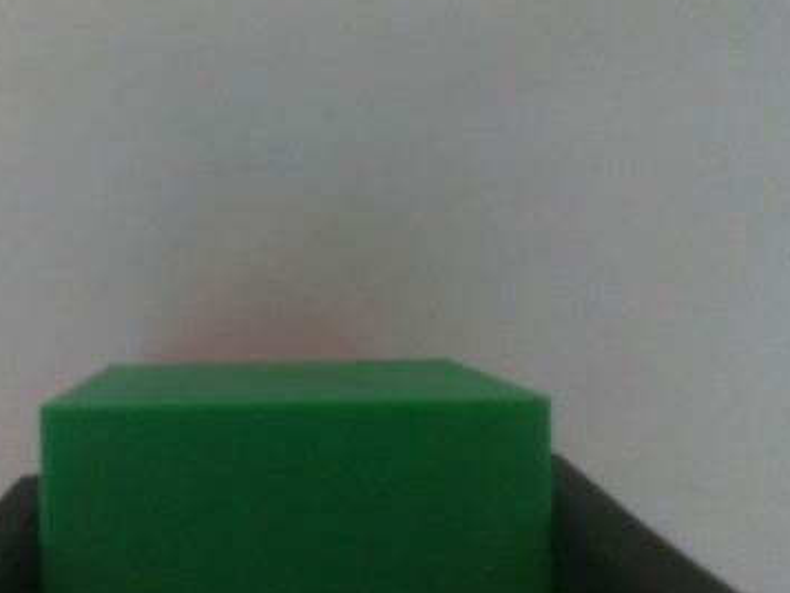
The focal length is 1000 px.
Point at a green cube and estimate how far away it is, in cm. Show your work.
Location: (299, 505)
Edges: (40, 525), (549, 525)
Size in the image = 549 - 40 = 509 px
Physical size ≈ 5.2 cm
Distance = focal length × physical size / size in the image = 1000 × 5.2 / 509 = 10.2 cm
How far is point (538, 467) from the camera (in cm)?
10.9
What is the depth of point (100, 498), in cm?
10.6
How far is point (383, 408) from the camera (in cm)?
10.9
